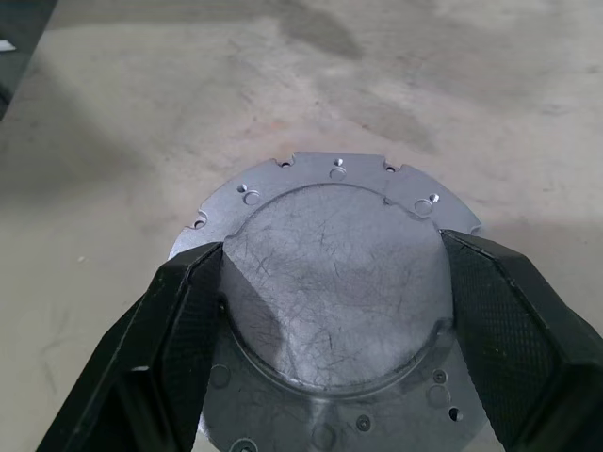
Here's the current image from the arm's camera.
For this image, determine the depth of the surface at column 201, row 265. I need it in inches. Leave out the unit.
3.3
Would you say the surface at column 384, row 314 sits under 1 inch away from the camera? True or false?
false
Can you tell if the surface at column 279, row 78 is closer to the camera than the surface at column 143, row 402? True or false?
false
Say the depth of the surface at column 178, row 104. I need it in inches. Leave out the unit.
6.8
How far off is the surface at column 202, row 235 from whoever took this picture? I need it in inches. Leave out the unit.
4.1
need distance the surface at column 119, row 149 to the surface at column 143, row 402
I need it in inches. Leave out the unit.
5.1
what is distance of the surface at column 119, row 149 to the camera
I need it in inches. Leave out the unit.
6.3
